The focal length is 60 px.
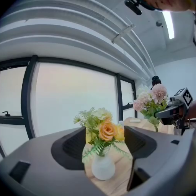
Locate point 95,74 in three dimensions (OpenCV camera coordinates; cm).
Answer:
(-4.8, -47.4, 110.1)

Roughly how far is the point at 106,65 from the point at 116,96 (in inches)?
28.78

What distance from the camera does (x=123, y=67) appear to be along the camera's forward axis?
3.424 ft

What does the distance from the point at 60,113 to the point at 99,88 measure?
2.596 ft

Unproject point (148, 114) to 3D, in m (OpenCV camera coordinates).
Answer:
(0.184, 0.063, 0.162)

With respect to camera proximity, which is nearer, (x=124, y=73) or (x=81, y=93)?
(x=81, y=93)

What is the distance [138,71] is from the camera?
151.0 cm

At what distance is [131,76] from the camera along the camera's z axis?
149.8 cm

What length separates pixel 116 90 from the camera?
4.342 ft

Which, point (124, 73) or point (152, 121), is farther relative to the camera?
point (124, 73)

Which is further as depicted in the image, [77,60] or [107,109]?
[107,109]

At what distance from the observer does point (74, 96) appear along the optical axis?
0.867 meters

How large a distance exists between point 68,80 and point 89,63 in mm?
481

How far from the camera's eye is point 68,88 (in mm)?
840

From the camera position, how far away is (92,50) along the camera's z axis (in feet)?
2.300

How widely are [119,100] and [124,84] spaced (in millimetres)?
543

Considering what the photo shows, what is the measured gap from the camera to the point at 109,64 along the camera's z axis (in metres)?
0.987
